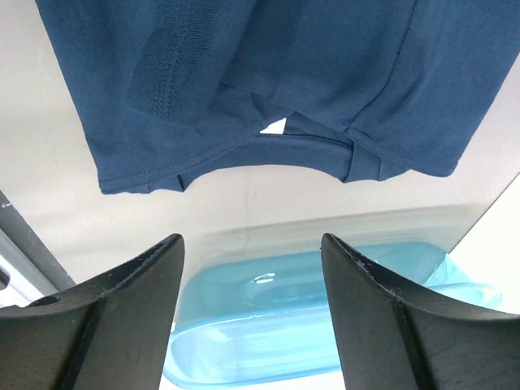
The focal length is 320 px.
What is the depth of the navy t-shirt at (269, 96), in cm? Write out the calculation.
True span ≈ 25.1 cm
Endpoints: (71, 96), (494, 96)
Span in pixels = 494 − 71 = 423 px
Distance from the camera = focal length × true span ÷ span in pixels = 320 × 25.1 ÷ 423 = 19.0 cm
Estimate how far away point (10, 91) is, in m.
0.179
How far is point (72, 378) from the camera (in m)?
0.062
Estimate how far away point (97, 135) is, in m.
0.193
